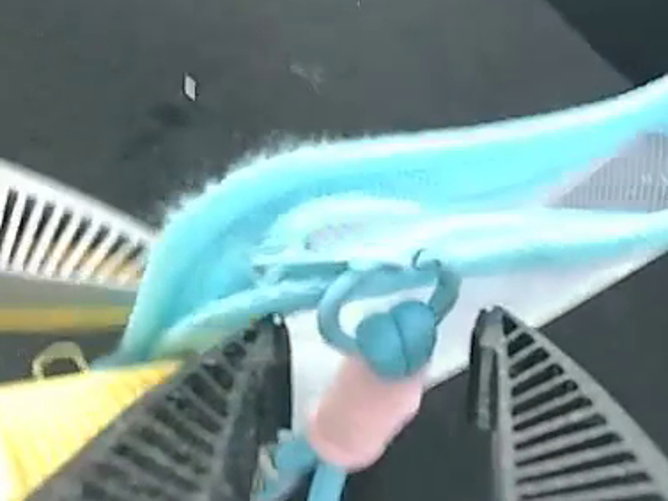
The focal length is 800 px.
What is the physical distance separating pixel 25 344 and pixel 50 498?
23.8 centimetres

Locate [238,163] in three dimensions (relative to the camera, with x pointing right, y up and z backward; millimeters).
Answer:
(-45, 41, -380)

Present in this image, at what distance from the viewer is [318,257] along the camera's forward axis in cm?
14.5

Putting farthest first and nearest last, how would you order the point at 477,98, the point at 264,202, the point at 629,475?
the point at 477,98 → the point at 264,202 → the point at 629,475

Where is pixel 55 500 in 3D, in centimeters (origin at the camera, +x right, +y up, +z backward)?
(-2.9, -2.6, -8.7)

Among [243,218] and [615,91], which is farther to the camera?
[615,91]

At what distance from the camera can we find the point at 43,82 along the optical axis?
379mm

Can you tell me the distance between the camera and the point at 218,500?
95mm

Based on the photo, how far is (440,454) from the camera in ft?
1.071

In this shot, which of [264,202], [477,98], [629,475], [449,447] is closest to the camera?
[629,475]

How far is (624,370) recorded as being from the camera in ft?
1.197

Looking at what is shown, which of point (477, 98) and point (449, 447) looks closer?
point (449, 447)

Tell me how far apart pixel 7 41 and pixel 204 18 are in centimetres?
9.8

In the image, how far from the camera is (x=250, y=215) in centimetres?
14.7

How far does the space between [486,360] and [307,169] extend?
0.048 metres

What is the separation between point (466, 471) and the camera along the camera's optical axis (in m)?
0.326

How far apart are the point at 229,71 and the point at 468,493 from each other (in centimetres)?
23.3

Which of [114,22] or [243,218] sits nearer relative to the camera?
[243,218]

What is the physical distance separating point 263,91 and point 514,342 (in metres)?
0.303

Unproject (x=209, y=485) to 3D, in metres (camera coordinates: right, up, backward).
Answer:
(-0.014, -0.026, -0.092)

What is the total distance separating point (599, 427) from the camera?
106mm

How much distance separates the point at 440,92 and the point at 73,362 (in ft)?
0.783

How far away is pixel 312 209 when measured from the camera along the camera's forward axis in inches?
5.91
